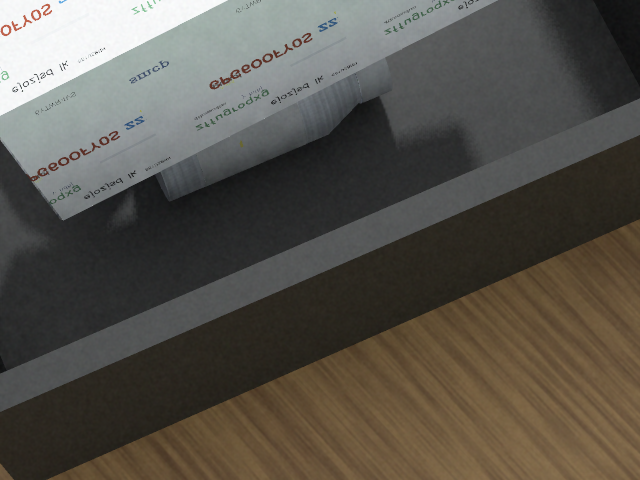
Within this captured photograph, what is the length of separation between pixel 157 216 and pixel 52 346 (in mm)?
66

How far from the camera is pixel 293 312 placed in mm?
655

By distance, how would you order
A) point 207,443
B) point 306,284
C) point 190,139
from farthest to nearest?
point 207,443, point 190,139, point 306,284

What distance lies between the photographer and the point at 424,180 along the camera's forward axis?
0.757 m

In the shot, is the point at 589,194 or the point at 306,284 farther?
the point at 589,194

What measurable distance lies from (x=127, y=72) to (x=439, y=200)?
0.112 meters

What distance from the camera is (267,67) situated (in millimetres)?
656

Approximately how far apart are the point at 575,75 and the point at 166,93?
20.1 cm

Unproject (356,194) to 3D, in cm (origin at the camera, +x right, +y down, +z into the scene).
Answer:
(1.4, -1.8, 75.5)

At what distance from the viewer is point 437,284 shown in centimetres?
70.9

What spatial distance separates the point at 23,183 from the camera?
0.756 metres

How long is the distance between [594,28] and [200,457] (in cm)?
23.7

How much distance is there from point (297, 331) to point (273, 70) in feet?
0.311

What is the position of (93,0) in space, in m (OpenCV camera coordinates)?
(-0.075, -0.080, 0.634)

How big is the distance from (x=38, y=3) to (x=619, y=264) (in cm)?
25.6

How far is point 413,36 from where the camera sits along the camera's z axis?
0.675 metres

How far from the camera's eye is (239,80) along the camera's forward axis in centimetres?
65.5

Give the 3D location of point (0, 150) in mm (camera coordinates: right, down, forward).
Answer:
(-128, -36, 760)

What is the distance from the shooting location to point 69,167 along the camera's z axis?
2.153 ft

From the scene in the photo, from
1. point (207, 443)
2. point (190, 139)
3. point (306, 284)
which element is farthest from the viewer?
point (207, 443)

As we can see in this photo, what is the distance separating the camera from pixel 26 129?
63.1cm

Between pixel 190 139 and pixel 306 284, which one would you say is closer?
pixel 306 284
